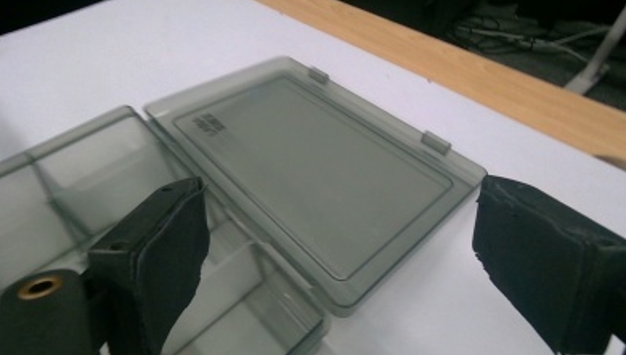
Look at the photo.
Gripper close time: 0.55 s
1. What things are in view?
An open translucent grey plastic case with compartments, a white table with a wooden edge, dark gripper fingers, and some cables in the background.
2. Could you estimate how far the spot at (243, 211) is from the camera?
0.221 meters.
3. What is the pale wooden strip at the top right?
It looks like the wooden edge of the table.
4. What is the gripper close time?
The gripper close time is 0.55 s.
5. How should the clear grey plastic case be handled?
Grip it gently by its edges and avoid bending the hinge, since thin plastic can crack.
